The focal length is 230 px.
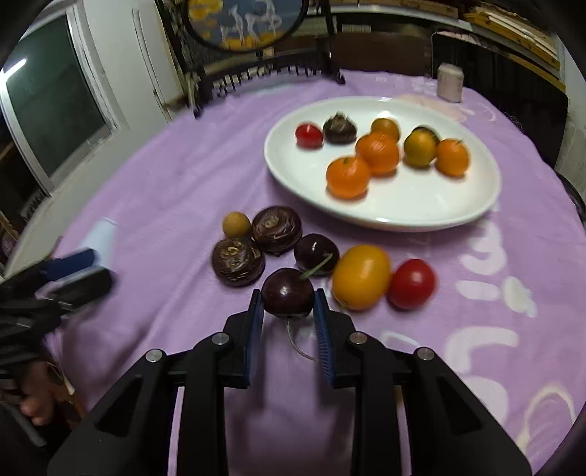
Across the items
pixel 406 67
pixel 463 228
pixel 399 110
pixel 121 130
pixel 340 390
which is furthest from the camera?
pixel 121 130

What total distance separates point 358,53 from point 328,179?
1151 millimetres

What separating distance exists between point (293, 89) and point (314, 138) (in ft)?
1.120

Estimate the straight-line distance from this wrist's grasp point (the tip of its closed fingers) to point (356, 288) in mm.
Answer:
38

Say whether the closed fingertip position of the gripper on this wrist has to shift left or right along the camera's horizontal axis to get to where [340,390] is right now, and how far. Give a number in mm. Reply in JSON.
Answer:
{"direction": "right", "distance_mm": 28}

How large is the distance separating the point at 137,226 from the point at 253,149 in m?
0.179

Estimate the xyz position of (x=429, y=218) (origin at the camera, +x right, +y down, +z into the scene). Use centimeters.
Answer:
(11.6, -1.8, 16.2)

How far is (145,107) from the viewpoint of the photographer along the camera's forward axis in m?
1.015

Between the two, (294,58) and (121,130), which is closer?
(294,58)

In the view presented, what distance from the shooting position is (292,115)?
0.857 feet

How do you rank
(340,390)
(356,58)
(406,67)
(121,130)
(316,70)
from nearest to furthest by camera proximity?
(340,390)
(316,70)
(406,67)
(356,58)
(121,130)

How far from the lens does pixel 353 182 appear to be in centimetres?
17.3

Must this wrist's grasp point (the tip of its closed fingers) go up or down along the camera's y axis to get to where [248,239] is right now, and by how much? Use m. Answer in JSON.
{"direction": "up", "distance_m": 0.036}

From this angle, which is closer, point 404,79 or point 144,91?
point 404,79

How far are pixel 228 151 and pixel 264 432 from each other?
1.029 feet

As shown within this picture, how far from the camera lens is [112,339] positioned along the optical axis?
0.455ft

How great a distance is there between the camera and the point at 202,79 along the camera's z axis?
451 mm

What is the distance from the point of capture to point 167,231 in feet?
0.689

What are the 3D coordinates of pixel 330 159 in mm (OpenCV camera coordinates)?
(44, -86, 230)

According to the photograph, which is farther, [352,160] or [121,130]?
[121,130]

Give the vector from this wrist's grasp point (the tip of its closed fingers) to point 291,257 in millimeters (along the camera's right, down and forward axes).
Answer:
(0, -23, 42)

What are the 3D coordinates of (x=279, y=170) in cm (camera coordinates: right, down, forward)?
(-0.9, -6.0, 19.1)

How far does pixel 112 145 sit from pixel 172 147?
102.9 cm

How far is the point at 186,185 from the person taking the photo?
25.8cm

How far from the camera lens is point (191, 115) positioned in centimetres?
50.1

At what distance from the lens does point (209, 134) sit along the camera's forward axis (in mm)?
347

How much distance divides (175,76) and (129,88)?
374 millimetres
